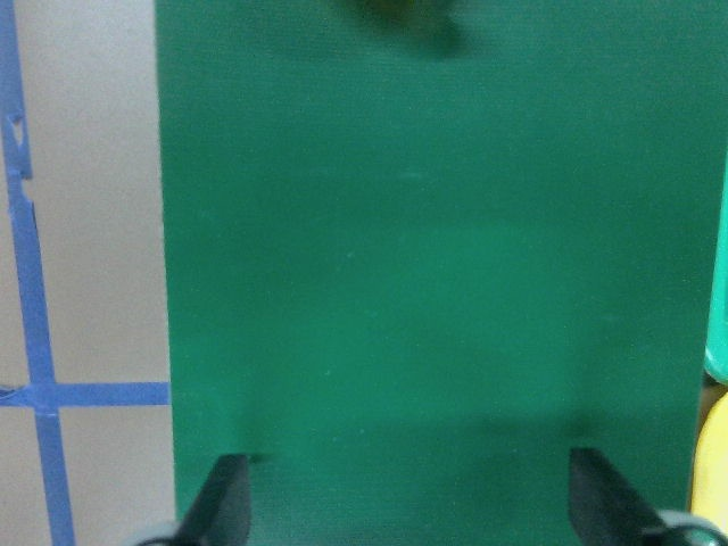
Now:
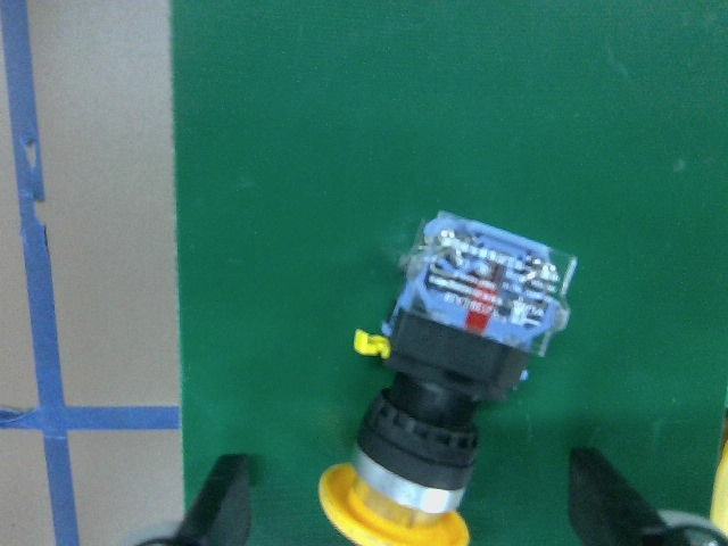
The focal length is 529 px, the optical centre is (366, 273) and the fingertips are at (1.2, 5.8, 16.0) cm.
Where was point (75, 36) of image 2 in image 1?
[60, 12]
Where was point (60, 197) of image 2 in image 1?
[48, 176]
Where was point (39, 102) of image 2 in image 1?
[25, 79]
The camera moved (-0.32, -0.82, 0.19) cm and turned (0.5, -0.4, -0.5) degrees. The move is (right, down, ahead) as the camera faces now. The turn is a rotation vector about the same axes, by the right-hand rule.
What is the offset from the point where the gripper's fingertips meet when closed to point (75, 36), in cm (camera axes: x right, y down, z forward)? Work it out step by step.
In image 1: (60, 12)
Lens distortion: small
With the camera's turn undone = (60, 12) rotated by (-0.5, 0.4, 0.5) degrees = (68, 16)
Parallax in y = 16 - 36 = -20 px
Pixels from centre = 16 - 273 = -257 px
Depth = (focal length * move down - pixels from centre * move ahead) / parallax = (529 * (-0.82) - (-257) * 0.19) / (-20) = (-433.78 - (-48.83)) / (-20) = -384.95 / (-20) = 19.2 cm
Right of the camera = (x - centre x) * depth / focal length = (75 - 366) * 19.2 / 529 = -10.6 cm
Down from the camera = (y - centre y) * depth / focal length = (36 - 273) * 19.2 / 529 = -8.6 cm
Offset = (right, down, depth) - fingertips = (-10.6, -8.6, 19.2) - (1.2, 5.8, 16.0) = (-11.8, -14.4, 3.2) cm
Between the fingers? no
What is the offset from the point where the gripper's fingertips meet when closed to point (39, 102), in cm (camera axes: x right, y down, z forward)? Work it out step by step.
In image 1: (25, 79)
Lens distortion: small
With the camera's turn undone = (25, 79) rotated by (-0.5, 0.4, 0.5) degrees = (33, 82)
Parallax in y = 82 - 102 = -20 px
Pixels from centre = 82 - 273 = -191 px
Depth = (focal length * move down - pixels from centre * move ahead) / parallax = (529 * (-0.82) - (-191) * 0.19) / (-20) = (-433.78 - (-36.29)) / (-20) = -397.49 / (-20) = 19.9 cm
Right of the camera = (x - centre x) * depth / focal length = (39 - 366) * 19.9 / 529 = -12.3 cm
Down from the camera = (y - centre y) * depth / focal length = (102 - 273) * 19.9 / 529 = -6.4 cm
Offset = (right, down, depth) - fingertips = (-12.3, -6.4, 19.9) - (1.2, 5.8, 16.0) = (-13.5, -12.2, 3.9) cm
Between the fingers? no
